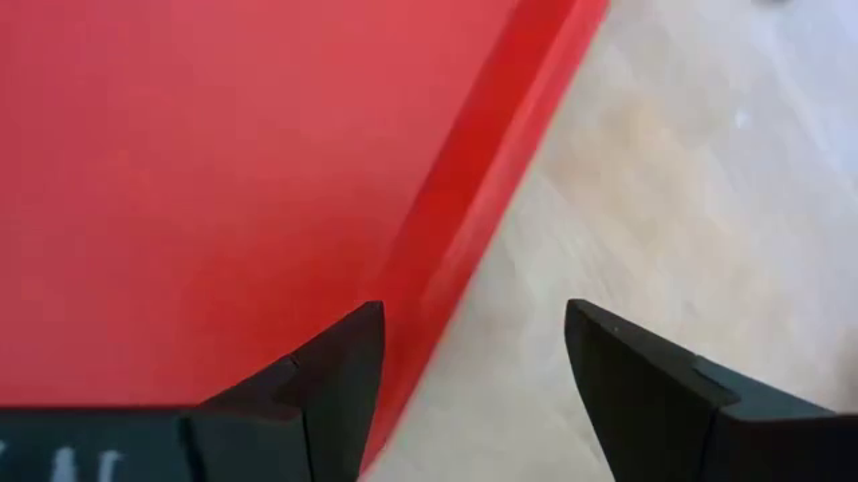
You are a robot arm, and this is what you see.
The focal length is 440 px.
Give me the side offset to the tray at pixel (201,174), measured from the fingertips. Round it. About 0.08 meters to the left.
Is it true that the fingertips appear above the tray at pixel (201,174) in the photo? No.
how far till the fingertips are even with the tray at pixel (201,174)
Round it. About 0.03 meters.
